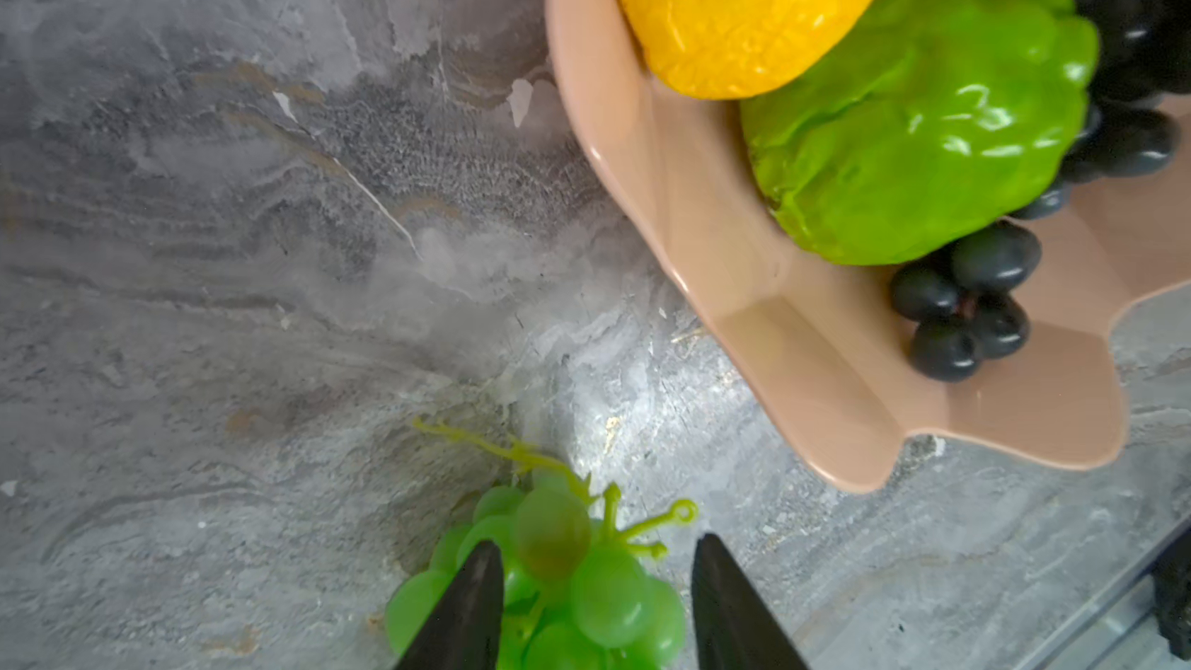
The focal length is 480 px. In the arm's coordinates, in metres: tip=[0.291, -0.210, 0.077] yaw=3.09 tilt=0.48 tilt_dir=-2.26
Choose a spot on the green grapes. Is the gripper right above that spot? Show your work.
Green grapes: pixel (593, 598)
Spot straight below the gripper: (570, 523)
Error right in the image: about 0.001 m
Error up in the image: about -0.009 m
Image right, in the arm's axes = (cos(yaw), sin(yaw)) = (cos(3.09), sin(3.09)) = (-0.999, 0.052)
Image up, in the arm's axes = (-sin(yaw), cos(yaw)) = (-0.052, -0.999)
Move = error right * image right + error up * image up = 0.001 * (-0.999, 0.052) + (-0.009) * (-0.052, -0.999) = (-0.001, 0.009) m
Target = tip + move = (0.291, -0.210) + (-0.001, 0.009) = (0.290, -0.201) m
Distance to move = sqrt((-0.001)^2 + 0.009^2) = 0.009 m
Lined up (within 0.02 m)? 0.009 < 0.02, so yes
